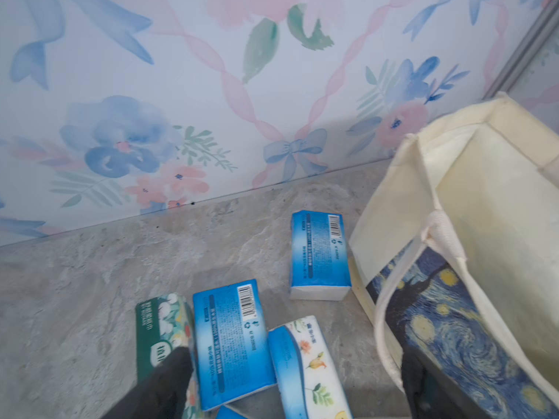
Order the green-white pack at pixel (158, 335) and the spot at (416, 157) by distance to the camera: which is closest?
the spot at (416, 157)
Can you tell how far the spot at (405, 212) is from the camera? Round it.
9 inches
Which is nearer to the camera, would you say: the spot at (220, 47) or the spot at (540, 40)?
the spot at (220, 47)
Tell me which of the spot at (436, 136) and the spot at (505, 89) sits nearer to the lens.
the spot at (436, 136)
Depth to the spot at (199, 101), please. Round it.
16 inches
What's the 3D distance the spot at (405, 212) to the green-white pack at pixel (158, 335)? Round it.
12 inches
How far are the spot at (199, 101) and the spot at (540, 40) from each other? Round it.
27 inches
